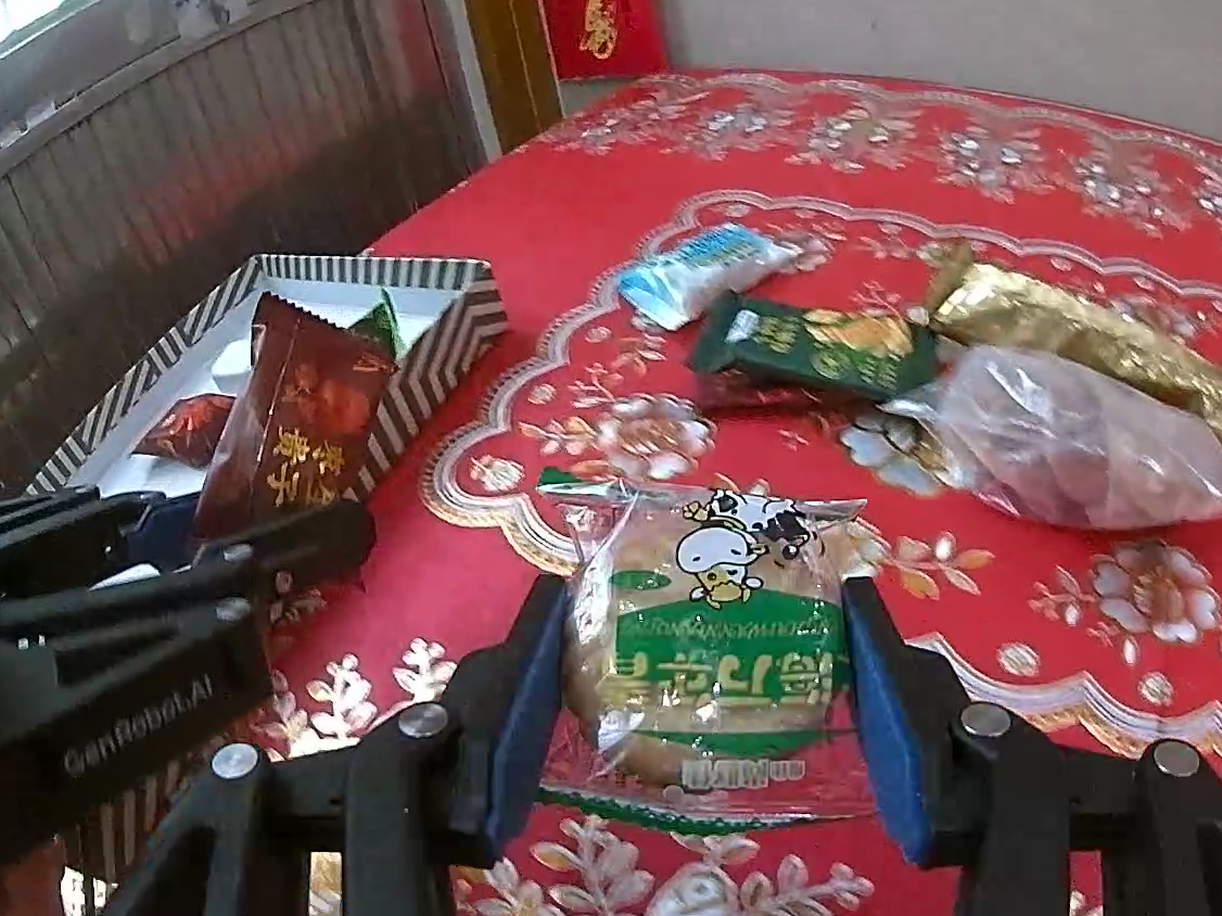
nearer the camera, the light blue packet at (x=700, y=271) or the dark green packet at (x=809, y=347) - The dark green packet.
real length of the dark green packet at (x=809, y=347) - 9.5 centimetres.
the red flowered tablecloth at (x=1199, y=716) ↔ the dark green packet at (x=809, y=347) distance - 19.2 centimetres.
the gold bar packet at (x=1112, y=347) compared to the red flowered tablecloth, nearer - The red flowered tablecloth.
